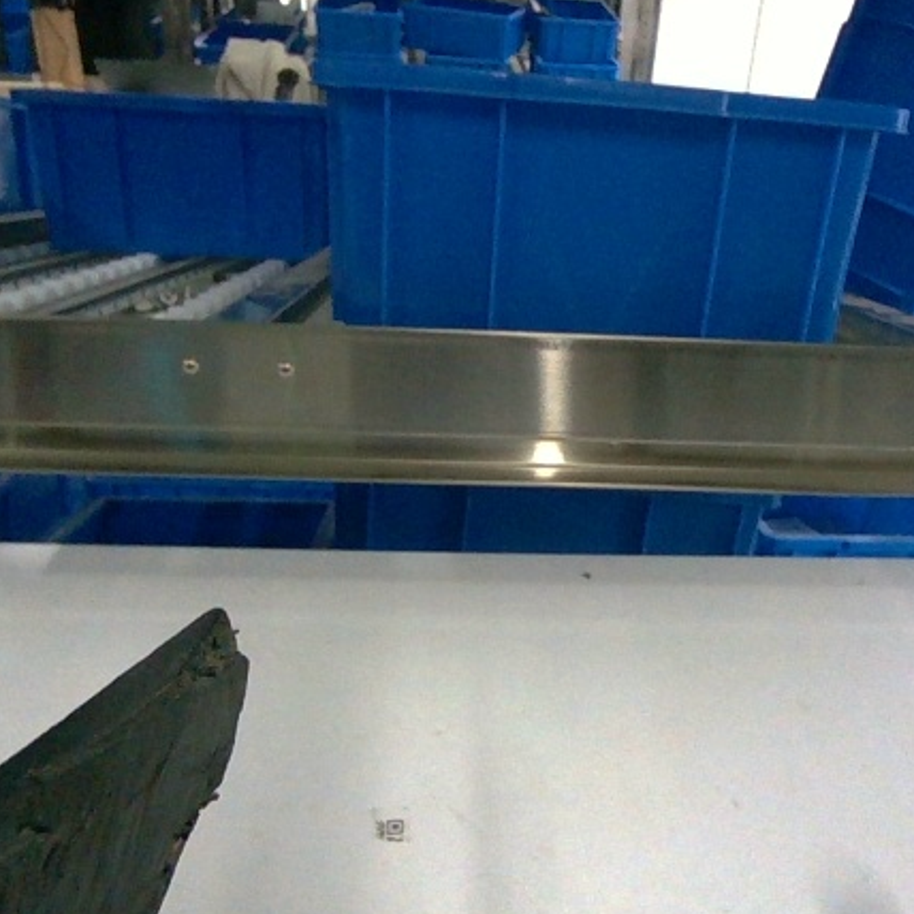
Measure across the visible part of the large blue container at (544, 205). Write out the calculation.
Actual size ≈ 31.7 cm
Edges: (334, 191), (852, 226)
Size in the image = sqrt((852 - 334)^2 + (226 - 191)^2) = 519 px
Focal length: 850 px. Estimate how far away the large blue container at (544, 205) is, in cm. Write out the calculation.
Depth = focal length * actual size / size in the image = 850 * 31.7 / 519 = 51.9 cm
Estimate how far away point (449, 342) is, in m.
0.51
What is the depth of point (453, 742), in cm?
45.8
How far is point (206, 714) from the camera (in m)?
0.09
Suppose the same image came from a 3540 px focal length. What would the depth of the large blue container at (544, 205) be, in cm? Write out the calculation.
Depth = focal length * actual size / size in the image = 3540 * 31.7 / 519 = 216.2 cm
